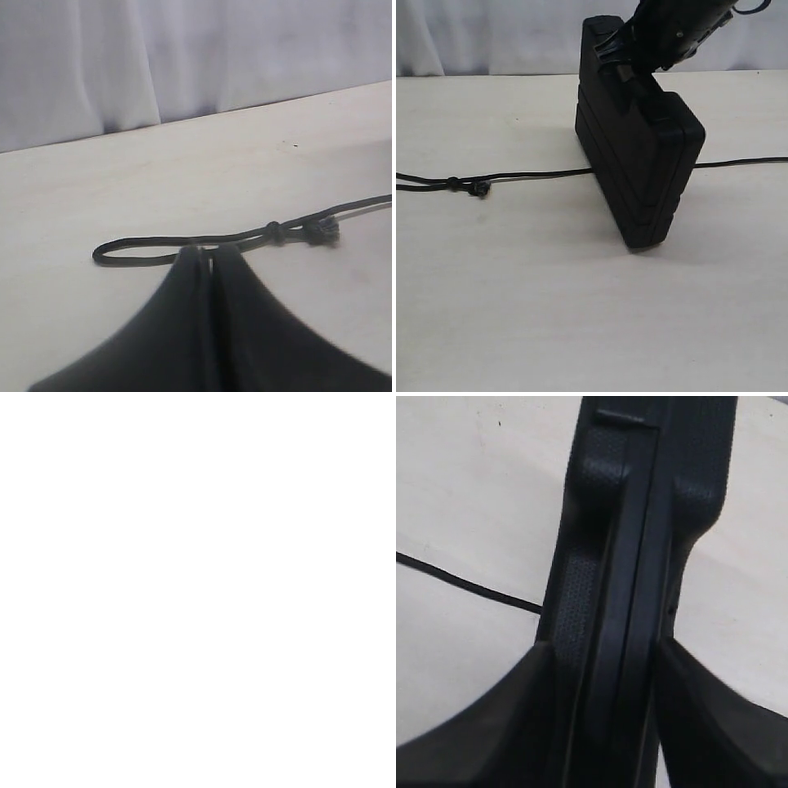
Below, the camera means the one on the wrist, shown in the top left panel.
The gripper's remaining advance to be level with the frayed tuft at (321, 228) is 0.271 meters.
The side-to-side move that centers the gripper on the frayed tuft at (321, 228) is 0.101 meters to the right.
